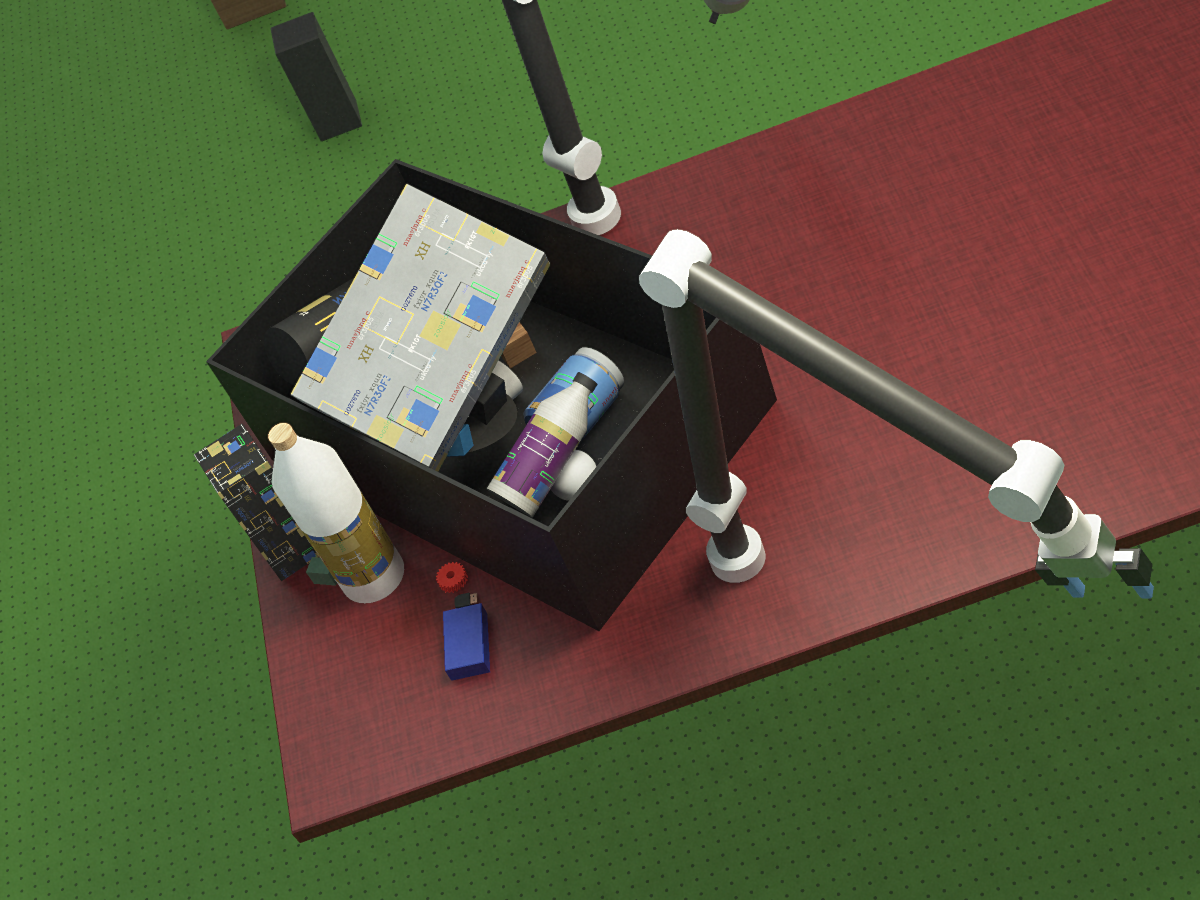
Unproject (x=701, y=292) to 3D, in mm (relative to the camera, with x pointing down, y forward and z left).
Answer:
(-154, 1827, -99)

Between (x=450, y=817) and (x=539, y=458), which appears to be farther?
(x=450, y=817)

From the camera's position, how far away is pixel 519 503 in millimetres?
2321

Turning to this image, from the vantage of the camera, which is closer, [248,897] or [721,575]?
[721,575]

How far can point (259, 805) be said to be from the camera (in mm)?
3357

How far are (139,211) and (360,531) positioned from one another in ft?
7.809

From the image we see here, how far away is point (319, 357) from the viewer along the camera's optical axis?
2.315 m

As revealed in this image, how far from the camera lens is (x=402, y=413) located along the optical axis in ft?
7.524

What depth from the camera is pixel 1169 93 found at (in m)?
2.593

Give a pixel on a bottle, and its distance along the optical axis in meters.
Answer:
(544, 447), 2.328 meters

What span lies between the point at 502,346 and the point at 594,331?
29.5cm

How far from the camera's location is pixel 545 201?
4.112m

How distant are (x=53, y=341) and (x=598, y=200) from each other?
2.010 meters

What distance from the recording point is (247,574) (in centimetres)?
369.2

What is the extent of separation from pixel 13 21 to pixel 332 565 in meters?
3.296

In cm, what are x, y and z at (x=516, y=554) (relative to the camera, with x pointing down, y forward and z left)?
(12.7, 227.2, 10.2)

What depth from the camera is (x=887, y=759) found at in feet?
10.120

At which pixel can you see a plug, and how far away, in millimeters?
[465, 600], 2375 millimeters

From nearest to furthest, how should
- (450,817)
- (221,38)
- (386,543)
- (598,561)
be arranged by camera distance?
1. (598,561)
2. (386,543)
3. (450,817)
4. (221,38)
